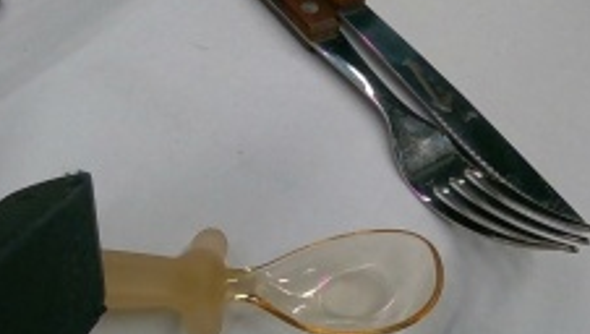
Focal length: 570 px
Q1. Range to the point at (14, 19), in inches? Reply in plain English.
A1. The depth of the point at (14, 19) is 7.5 in.

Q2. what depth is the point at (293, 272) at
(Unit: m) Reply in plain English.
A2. Looking through the camera, the point at (293, 272) is about 0.143 m away.

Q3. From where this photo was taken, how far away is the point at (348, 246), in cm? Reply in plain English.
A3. Measured from the camera, the point at (348, 246) is 15.1 cm away.

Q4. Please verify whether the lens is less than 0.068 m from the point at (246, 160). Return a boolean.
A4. False

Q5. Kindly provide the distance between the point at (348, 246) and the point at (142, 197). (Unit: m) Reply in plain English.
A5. The point at (142, 197) lies at a distance from the point at (348, 246) of about 0.057 m.

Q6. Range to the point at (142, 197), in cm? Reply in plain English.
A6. The point at (142, 197) is at a depth of 15.6 cm.

